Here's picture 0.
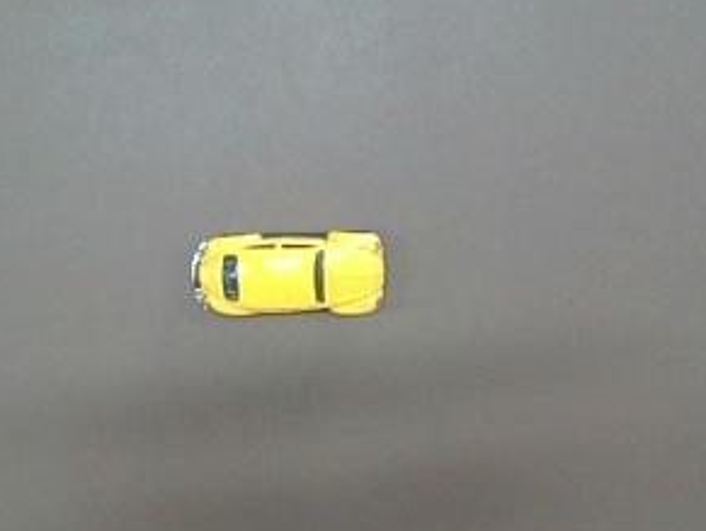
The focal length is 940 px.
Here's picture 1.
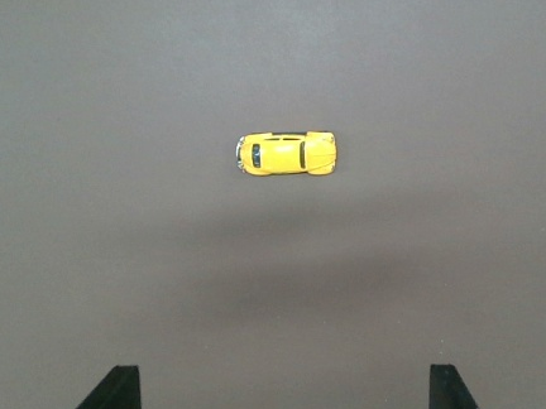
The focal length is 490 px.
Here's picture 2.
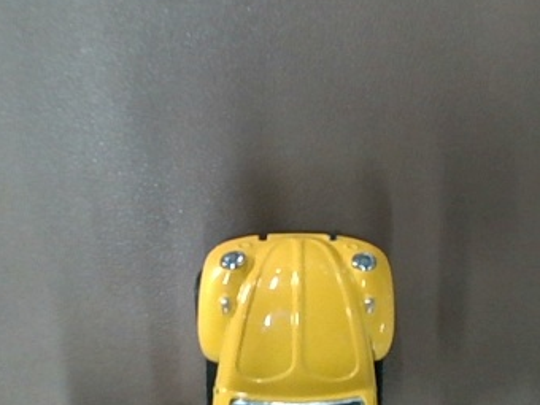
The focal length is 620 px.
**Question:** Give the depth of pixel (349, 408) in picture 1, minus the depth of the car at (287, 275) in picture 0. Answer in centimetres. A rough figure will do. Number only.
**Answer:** 10

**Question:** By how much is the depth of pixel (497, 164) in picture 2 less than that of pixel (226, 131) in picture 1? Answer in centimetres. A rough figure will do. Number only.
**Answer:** 40

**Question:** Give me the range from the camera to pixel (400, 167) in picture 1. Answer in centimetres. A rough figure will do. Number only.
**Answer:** 56

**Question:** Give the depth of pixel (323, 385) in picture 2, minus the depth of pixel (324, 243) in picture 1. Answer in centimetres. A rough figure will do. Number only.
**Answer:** -45

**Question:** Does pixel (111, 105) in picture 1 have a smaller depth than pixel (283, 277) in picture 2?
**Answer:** No

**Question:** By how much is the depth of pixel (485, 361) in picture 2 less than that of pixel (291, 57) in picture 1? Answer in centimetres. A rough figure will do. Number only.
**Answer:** 37

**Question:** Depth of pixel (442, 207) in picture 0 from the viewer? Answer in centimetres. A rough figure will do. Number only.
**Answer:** 56

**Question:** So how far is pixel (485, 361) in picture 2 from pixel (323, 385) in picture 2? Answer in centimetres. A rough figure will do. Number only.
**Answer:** 6

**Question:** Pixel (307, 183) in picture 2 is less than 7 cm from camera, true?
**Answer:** No

